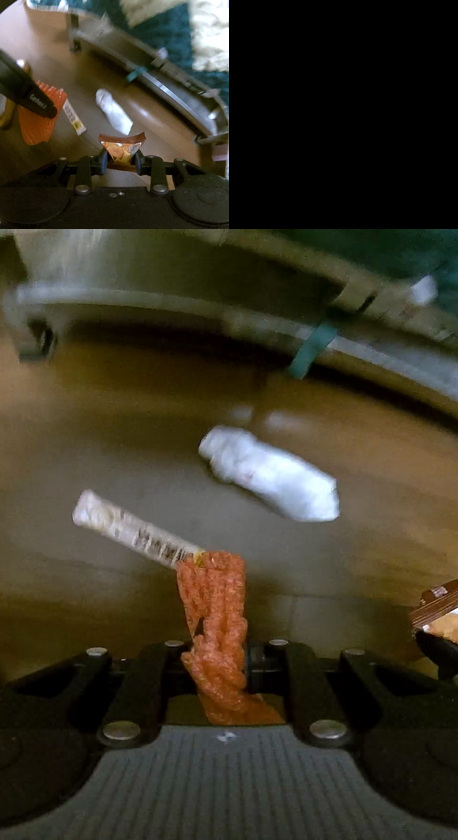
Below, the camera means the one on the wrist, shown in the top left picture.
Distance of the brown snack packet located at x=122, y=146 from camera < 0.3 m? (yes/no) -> yes
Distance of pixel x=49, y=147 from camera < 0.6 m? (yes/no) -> yes
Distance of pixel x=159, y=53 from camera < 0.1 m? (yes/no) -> no
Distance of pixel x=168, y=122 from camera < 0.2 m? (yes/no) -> no
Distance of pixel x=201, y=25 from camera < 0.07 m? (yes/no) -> no
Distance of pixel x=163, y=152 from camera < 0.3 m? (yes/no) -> no
